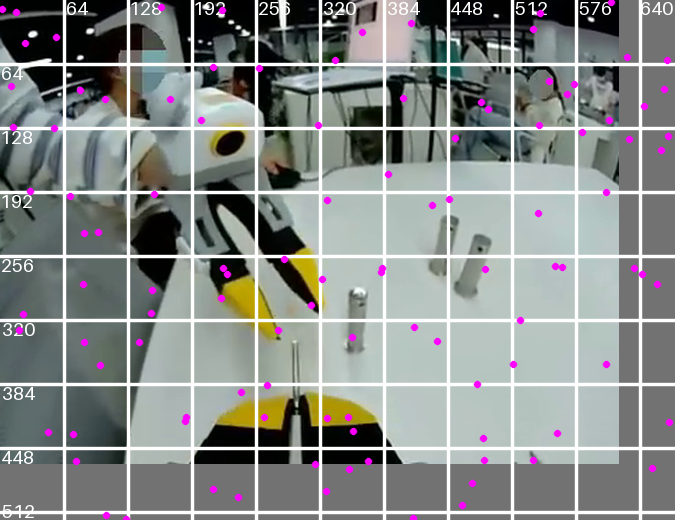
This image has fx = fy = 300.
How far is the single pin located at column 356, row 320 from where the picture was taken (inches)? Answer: 8 inches.
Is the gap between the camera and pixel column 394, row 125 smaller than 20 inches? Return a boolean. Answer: False
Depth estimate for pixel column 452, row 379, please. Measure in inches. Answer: 8 inches.
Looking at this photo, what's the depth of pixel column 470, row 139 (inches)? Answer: 72 inches.
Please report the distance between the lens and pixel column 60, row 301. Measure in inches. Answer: 8 inches.
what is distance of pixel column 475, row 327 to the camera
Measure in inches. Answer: 9 inches.
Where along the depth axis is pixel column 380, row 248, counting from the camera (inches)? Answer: 14 inches.
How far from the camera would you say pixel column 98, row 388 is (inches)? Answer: 7 inches.
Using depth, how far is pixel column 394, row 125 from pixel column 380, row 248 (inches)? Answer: 24 inches.
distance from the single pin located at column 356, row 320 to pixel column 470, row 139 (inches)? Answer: 83 inches.
